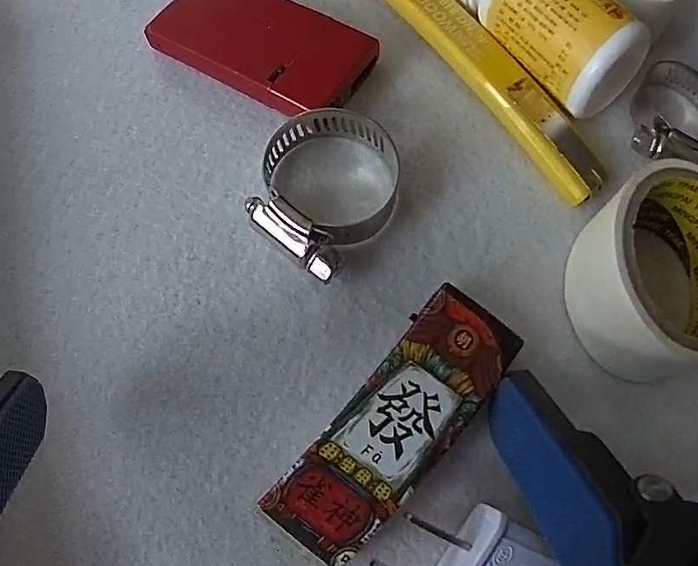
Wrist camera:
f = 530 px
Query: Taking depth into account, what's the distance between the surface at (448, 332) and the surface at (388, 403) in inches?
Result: 0.8
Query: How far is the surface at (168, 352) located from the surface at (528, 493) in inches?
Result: 3.5
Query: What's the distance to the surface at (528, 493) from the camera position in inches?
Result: 3.8
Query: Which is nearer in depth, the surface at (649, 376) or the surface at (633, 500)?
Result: surface at (633, 500)
